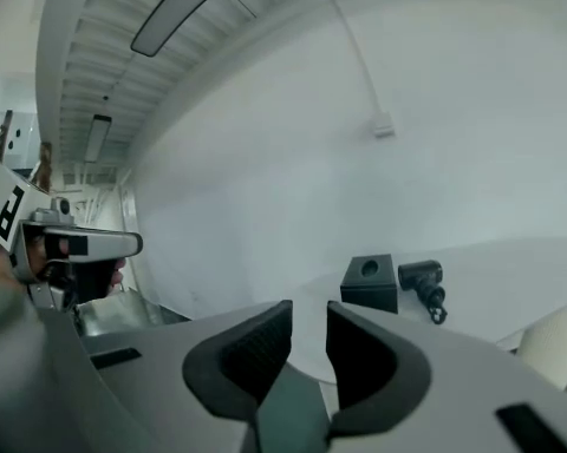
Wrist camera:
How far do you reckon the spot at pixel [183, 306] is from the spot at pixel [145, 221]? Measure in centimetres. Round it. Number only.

119

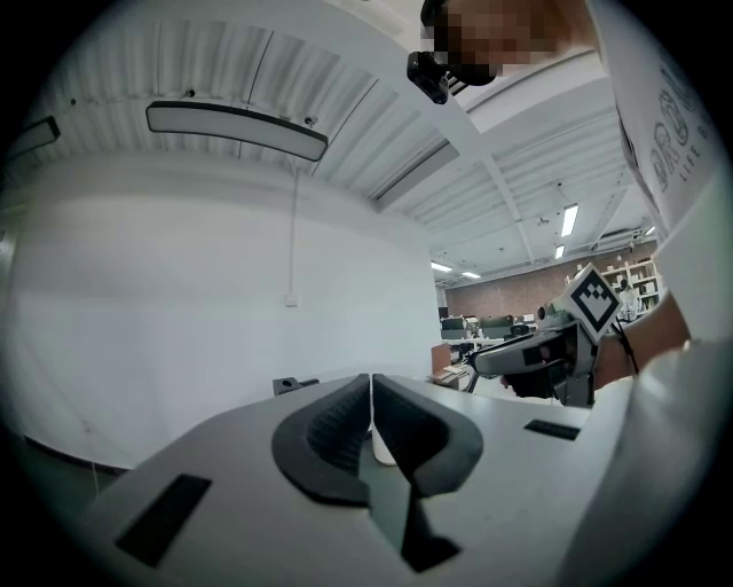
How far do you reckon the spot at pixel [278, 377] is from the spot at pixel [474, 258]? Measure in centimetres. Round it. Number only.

482

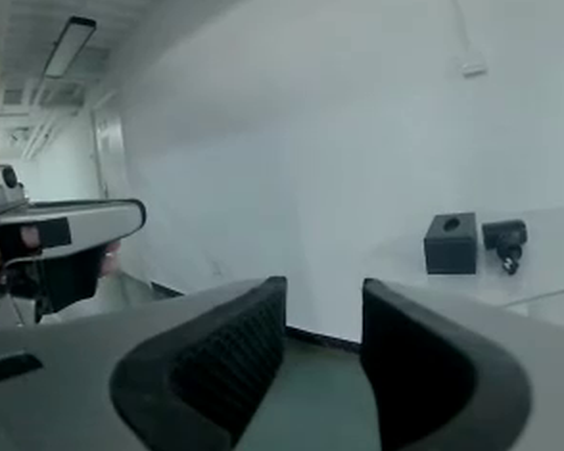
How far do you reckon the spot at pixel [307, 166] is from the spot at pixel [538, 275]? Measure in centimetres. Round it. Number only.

106

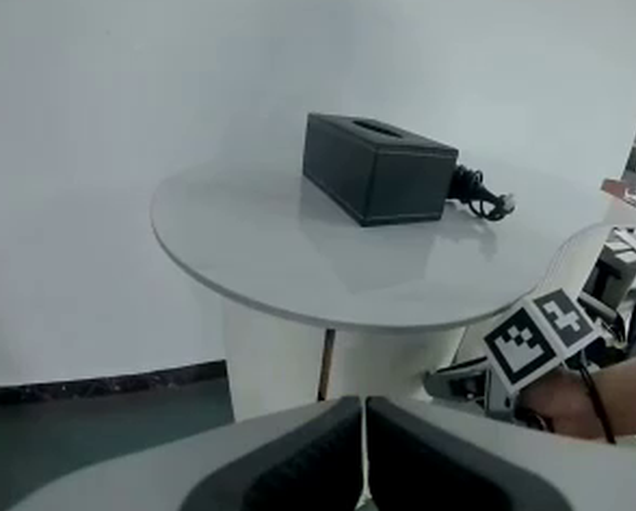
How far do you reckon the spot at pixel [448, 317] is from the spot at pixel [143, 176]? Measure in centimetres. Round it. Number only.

68

